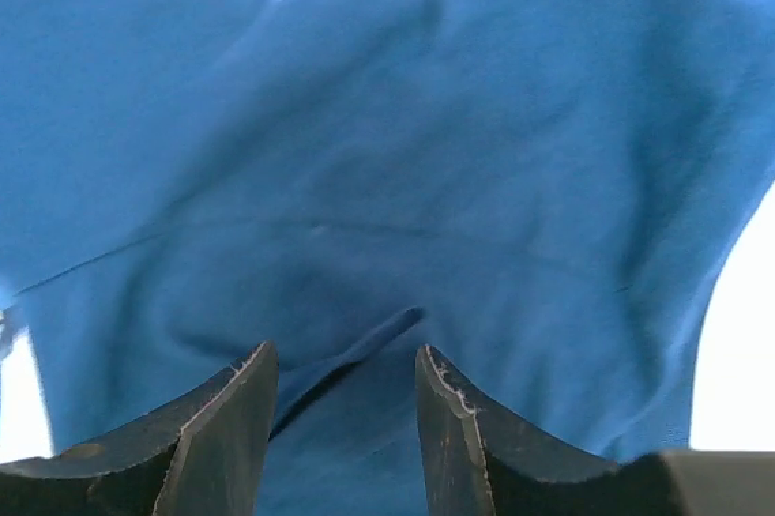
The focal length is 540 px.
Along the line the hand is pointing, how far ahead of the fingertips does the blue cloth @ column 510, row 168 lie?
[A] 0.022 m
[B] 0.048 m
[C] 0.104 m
[B] 0.048 m
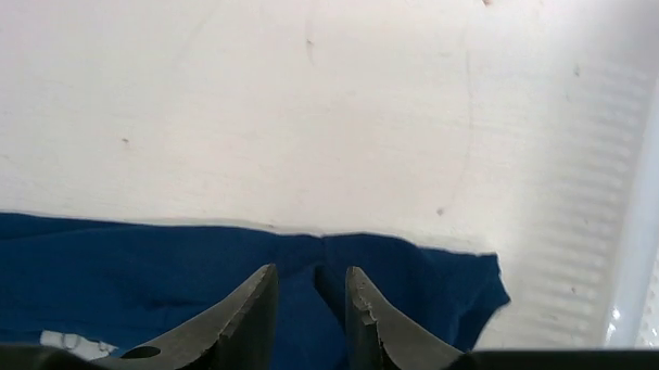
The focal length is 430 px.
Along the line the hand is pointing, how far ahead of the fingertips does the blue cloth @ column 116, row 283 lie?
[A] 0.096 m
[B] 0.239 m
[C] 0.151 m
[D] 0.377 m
[A] 0.096 m
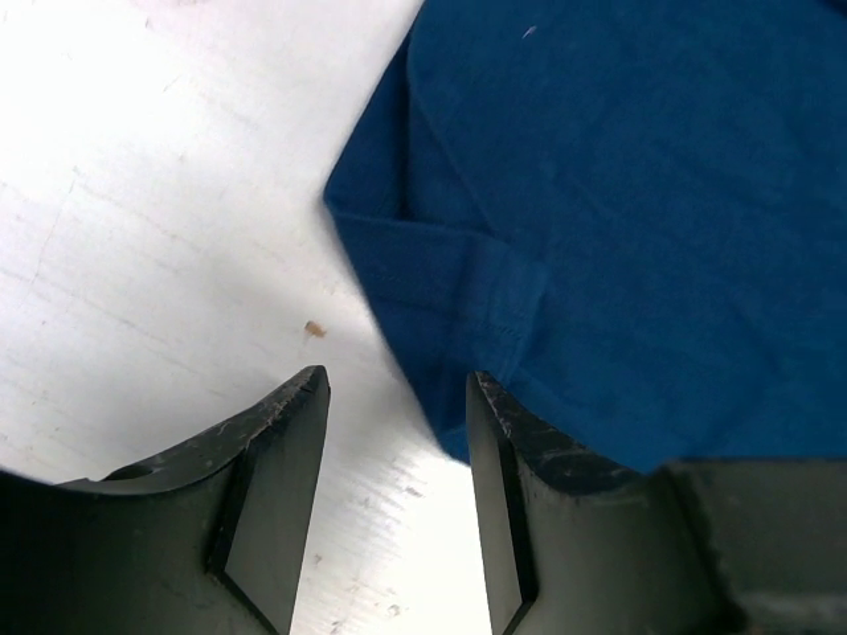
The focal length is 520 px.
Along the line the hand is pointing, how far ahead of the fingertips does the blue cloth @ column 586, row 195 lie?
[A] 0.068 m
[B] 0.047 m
[A] 0.068 m
